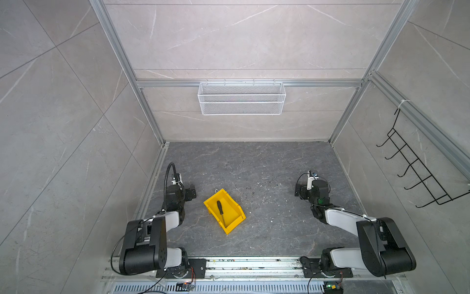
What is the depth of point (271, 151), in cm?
117.7
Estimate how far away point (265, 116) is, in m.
1.112
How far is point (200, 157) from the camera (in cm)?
115.1
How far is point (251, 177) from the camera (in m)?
1.047
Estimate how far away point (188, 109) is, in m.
1.081
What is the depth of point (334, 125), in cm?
118.8
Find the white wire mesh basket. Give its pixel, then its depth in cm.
(218, 100), 90.4 cm
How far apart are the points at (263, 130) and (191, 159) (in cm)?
51.9
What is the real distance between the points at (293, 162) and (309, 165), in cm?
9.3
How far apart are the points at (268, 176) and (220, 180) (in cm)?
28.4
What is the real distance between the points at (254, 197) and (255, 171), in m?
0.176
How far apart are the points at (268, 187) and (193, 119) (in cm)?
63.1
